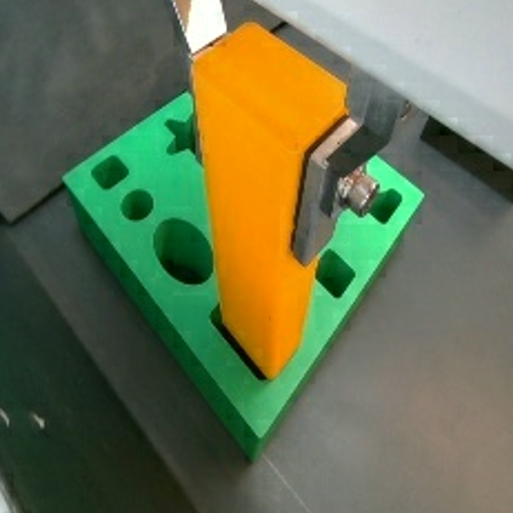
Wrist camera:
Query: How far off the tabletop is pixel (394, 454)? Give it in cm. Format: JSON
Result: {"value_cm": 0.0}
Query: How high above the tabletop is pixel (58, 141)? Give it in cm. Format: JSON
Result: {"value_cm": 2.5}
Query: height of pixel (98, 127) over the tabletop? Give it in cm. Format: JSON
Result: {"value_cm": 1.8}
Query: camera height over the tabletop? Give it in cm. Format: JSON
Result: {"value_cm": 27.0}
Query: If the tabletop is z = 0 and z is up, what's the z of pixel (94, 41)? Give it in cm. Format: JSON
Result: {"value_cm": 6.5}
